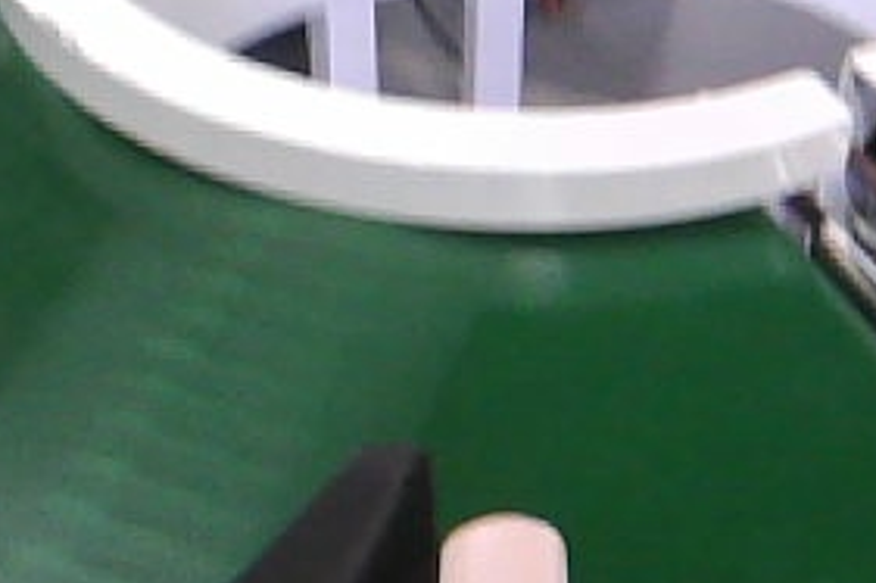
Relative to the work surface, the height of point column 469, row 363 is 0.0 centimeters.
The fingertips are 33.9 centimeters off the work surface.
